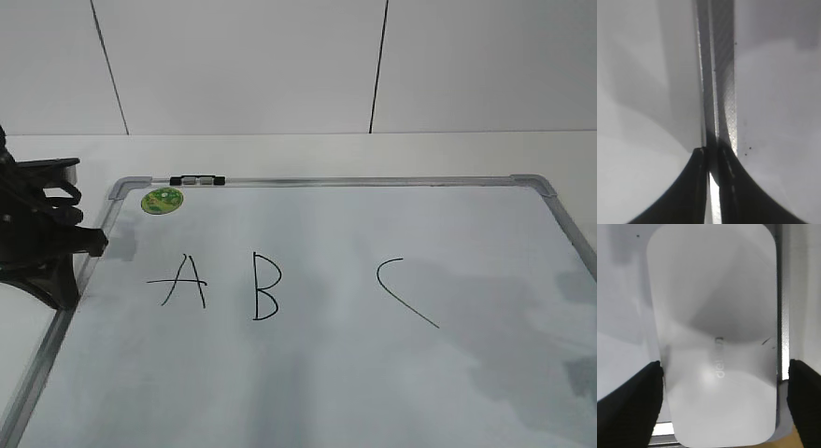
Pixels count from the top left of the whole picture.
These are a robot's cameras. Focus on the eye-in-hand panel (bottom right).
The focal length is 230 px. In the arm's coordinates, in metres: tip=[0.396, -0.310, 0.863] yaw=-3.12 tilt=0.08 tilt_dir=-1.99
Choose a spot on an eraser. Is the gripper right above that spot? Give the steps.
Eraser: at (714, 331)
Going straight down, the gripper lands at: (724, 375)
Gap right in the picture ≈ -0.005 m
Gap up in the picture ≈ 0.025 m
Picture right, in the arm's axes = (cos(yaw), sin(yaw)) = (cos(-3.12), sin(-3.12)) = (-1.000, -0.022)
Picture up, in the arm's axes = (-sin(yaw), cos(yaw)) = (0.022, -1.000)
Move = gap right × picture right + gap up × picture up = -0.005 × (-1.000, -0.022) + 0.025 × (0.022, -1.000) = (0.006, -0.025) m
Goal = tip + move = (0.396, -0.310) + (0.006, -0.025) = (0.402, -0.335) m
Distance to move = √(0.006² + (-0.025)²) = 0.026 m
Lined up (within 0.02 m)? 0.026 ≥ 0.02, so no
